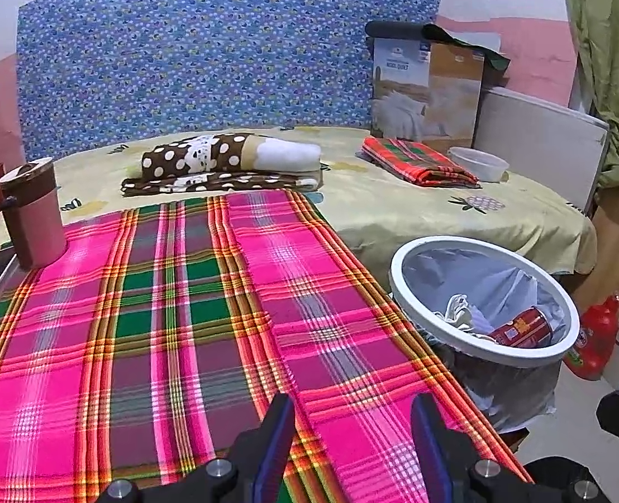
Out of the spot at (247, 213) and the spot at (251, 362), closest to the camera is the spot at (251, 362).
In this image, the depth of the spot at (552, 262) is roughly 0.819 meters.
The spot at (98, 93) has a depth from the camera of 1.145 meters.
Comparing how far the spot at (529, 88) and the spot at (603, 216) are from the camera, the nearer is the spot at (603, 216).
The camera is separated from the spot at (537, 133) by 1.050 meters.
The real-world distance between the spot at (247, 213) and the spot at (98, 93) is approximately 1.212 meters.
